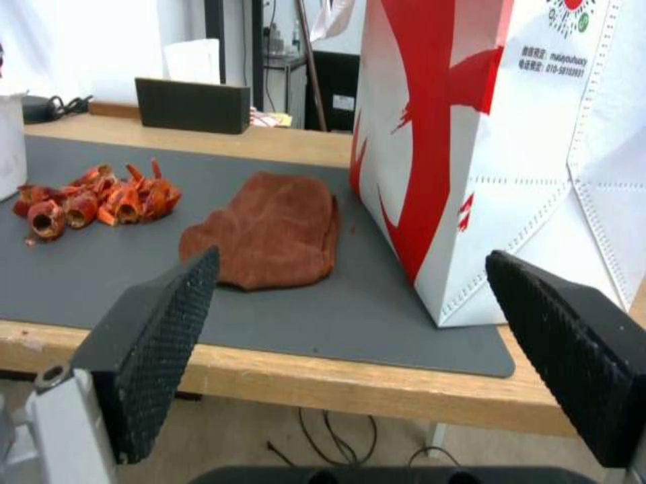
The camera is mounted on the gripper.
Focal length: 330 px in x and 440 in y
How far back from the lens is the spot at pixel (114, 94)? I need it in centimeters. around 80.0 cm
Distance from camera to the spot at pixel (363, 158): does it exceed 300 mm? yep
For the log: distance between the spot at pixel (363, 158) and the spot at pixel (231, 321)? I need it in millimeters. around 242 mm
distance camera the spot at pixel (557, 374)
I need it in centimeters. around 8.7 cm
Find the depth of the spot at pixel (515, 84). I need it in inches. around 7.6 in
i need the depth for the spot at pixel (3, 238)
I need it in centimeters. around 32.0 cm
